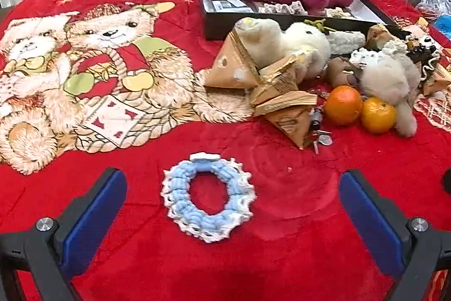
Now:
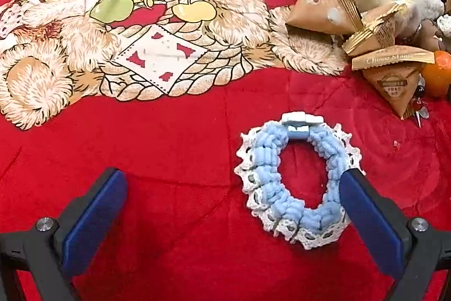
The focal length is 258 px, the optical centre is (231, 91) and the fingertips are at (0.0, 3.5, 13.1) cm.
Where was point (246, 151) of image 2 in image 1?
[168, 181]
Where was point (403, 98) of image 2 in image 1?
[298, 133]
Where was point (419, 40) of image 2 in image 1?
[328, 77]
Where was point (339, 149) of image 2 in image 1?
[232, 174]
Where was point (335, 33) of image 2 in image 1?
[244, 87]
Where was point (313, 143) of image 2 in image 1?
[214, 173]
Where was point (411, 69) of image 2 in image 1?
[299, 111]
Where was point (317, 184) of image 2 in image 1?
[220, 199]
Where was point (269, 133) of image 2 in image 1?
[181, 168]
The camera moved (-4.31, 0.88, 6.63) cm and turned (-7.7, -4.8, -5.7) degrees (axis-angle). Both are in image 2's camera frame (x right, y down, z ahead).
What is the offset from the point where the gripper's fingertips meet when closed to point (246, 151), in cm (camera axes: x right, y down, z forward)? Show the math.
In image 1: (168, 181)
Lens distortion: too large to triangulate
Depth by eye ≈ 12.0 cm
Right of the camera = (x - centre x) × depth / focal length = (246 - 231) × 12.0 / 258 = 0.7 cm
Down from the camera = (y - centre y) × depth / focal length = (151 - 91) × 12.0 / 258 = 2.8 cm
Offset = (right, down, depth) - fingertips = (0.7, 2.8, 12.0) - (0.0, 3.5, 13.1) = (0.7, -0.7, -1.1) cm
Between the fingers? yes
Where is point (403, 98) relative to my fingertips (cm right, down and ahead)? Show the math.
In image 1: (298, 133)
Lens distortion: too large to triangulate
Depth by eye ≈ 14.5 cm
Right of the camera ≈ 11.5 cm
Down from the camera ≈ 0.4 cm
Offset = (right, down, depth) - fingertips = (11.5, 0.4, 14.5) - (0.0, 3.5, 13.1) = (11.5, -3.1, 1.4) cm
Between the fingers? no
